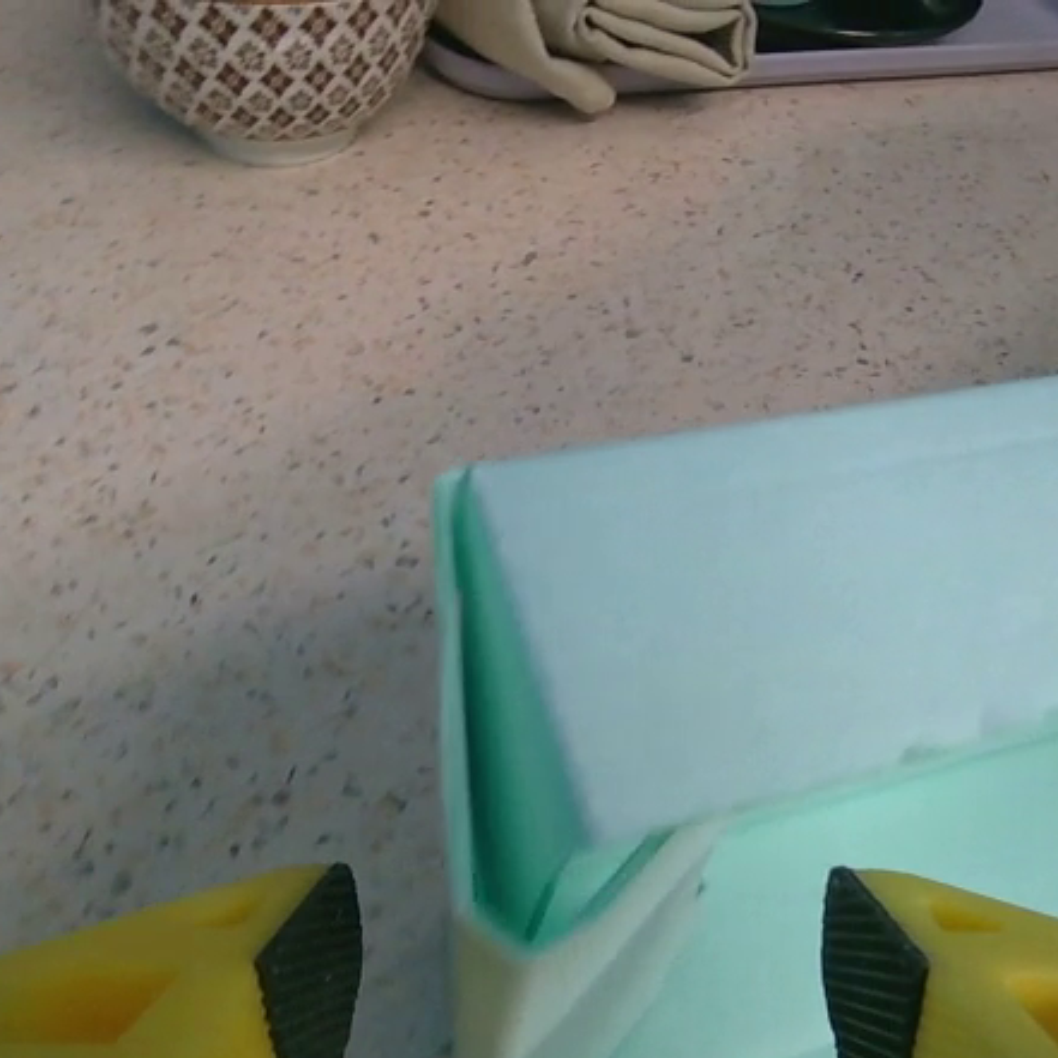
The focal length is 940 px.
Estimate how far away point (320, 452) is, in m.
0.22
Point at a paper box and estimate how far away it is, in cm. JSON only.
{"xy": [996, 641], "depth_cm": 8.2}
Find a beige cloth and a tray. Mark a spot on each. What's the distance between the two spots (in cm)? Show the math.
Beige cloth: at (687, 41), depth: about 31.1 cm
Tray: at (1018, 34), depth: about 40.5 cm
Offset across the image: about 16.7 cm
Depth offset = 40.5 - 31.1 = 9.4 cm
Straight-line distance = sqrt(offset across the image^2 + depth offset^2) = sqrt(16.7^2 + 9.4^2) = 19.2 cm
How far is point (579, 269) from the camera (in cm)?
28.0
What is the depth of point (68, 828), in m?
0.16
